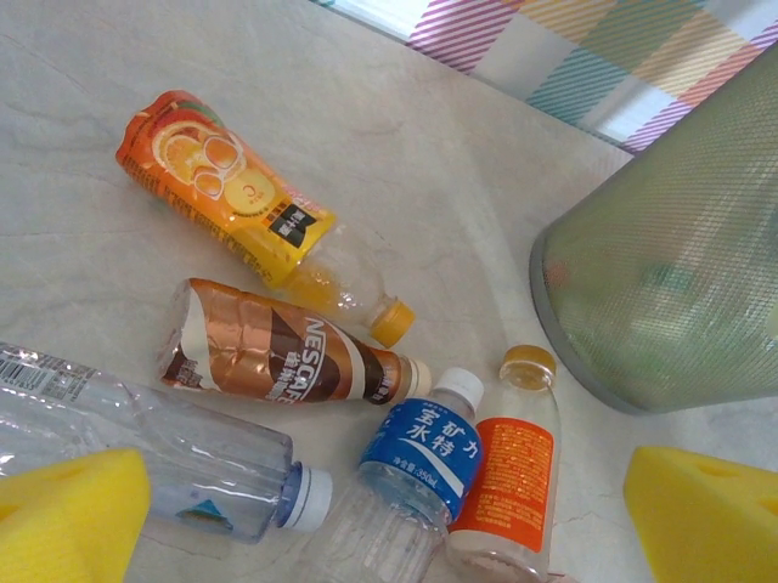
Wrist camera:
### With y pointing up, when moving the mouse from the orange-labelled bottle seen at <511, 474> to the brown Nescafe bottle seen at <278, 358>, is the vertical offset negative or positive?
positive

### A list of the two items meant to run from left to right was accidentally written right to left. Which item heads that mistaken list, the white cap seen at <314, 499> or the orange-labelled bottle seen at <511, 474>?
the orange-labelled bottle

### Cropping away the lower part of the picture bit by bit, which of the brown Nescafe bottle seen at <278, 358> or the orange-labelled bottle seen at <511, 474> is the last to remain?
the brown Nescafe bottle

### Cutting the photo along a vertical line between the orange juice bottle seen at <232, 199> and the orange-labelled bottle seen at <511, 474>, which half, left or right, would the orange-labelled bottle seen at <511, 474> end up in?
right

